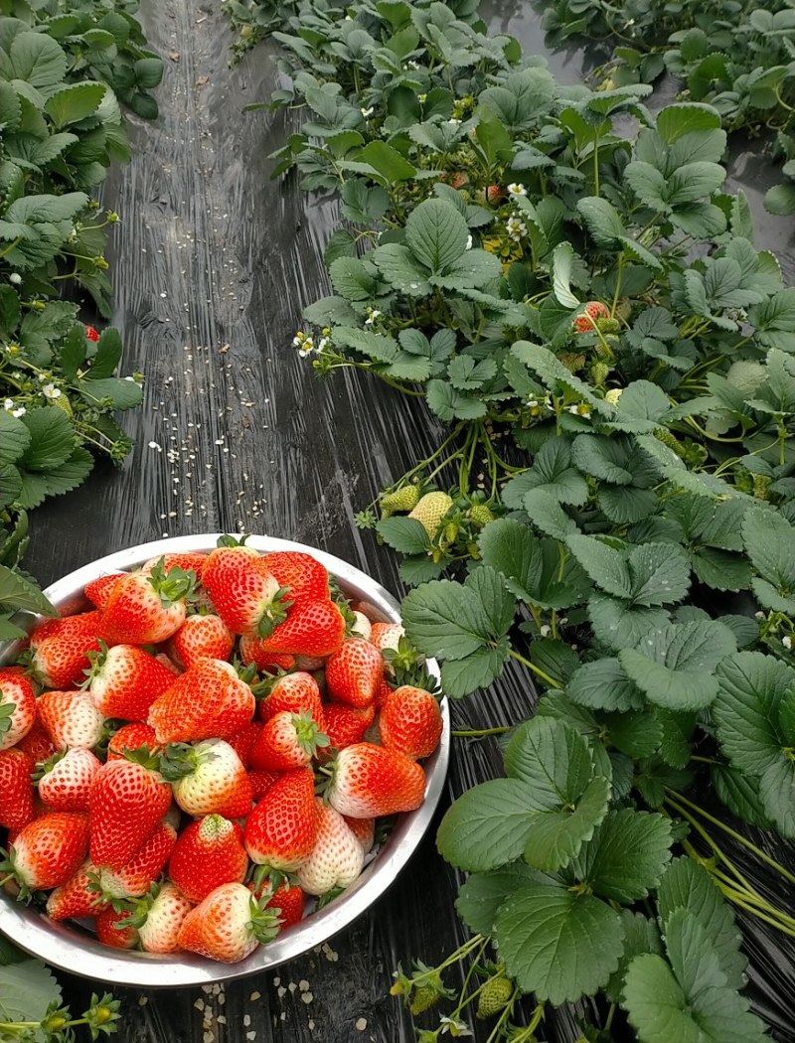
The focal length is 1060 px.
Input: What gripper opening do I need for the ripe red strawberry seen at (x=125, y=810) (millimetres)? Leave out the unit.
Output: 34
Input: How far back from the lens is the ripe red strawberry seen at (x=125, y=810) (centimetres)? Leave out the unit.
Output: 49
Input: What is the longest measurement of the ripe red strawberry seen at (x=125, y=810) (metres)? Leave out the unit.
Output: 0.05
